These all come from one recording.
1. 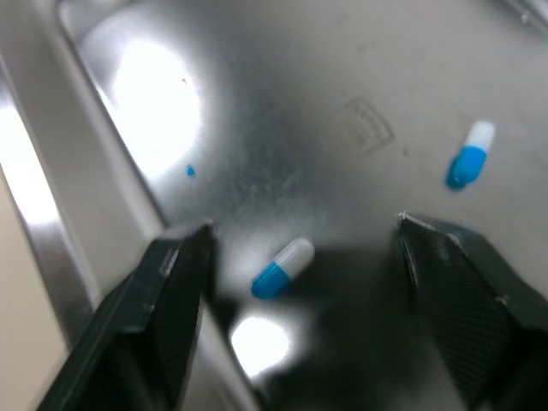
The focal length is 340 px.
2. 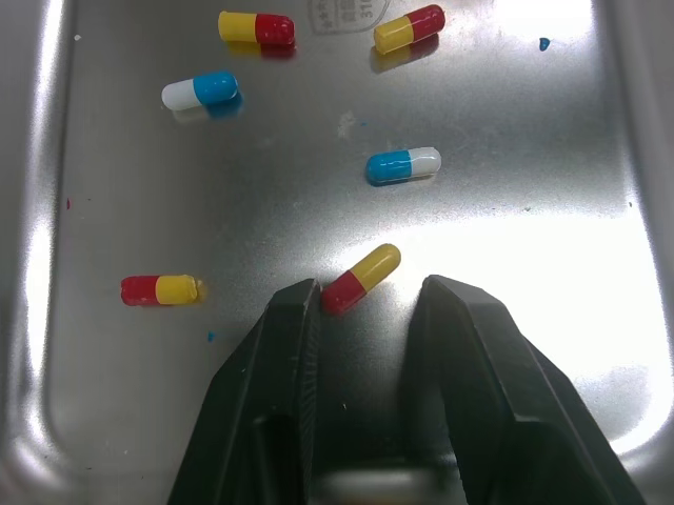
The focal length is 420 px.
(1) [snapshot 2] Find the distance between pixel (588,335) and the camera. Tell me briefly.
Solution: The distance from the camera to pixel (588,335) is 9.6 cm.
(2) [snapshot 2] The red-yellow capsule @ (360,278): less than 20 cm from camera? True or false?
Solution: true
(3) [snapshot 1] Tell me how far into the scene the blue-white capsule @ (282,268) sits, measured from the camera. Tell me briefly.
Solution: The z-distance from the camera to the blue-white capsule @ (282,268) is 10.0 cm.
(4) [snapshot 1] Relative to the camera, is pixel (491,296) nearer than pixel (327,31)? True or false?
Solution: true
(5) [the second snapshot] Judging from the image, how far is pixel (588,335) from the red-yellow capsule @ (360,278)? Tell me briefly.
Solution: The straight-line distance between pixel (588,335) and the red-yellow capsule @ (360,278) is 5.5 cm.
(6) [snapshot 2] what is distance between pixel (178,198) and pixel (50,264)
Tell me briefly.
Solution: Measured point to point, pixel (178,198) and pixel (50,264) are 3.8 cm apart.
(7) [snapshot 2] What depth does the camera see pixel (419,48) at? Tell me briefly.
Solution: Pixel (419,48) lies at roughly 11.3 cm from the camera.
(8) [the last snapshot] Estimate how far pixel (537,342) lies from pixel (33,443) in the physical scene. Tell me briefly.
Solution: Straight-line distance, pixel (33,443) to pixel (537,342): 12.1 cm.
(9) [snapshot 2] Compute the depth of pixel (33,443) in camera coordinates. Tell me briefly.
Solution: Along the camera's viewing axis, pixel (33,443) is 9.7 cm out.
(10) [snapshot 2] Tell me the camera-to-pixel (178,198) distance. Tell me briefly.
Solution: Looking through the camera, pixel (178,198) is about 10.9 cm away.
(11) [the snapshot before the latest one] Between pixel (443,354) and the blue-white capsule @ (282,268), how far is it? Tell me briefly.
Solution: The direct distance between the blue-white capsule @ (282,268) and pixel (443,354) works out to 4.6 cm.
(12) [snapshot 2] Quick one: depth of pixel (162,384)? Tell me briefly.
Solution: From the lens, pixel (162,384) is about 10.0 cm away.
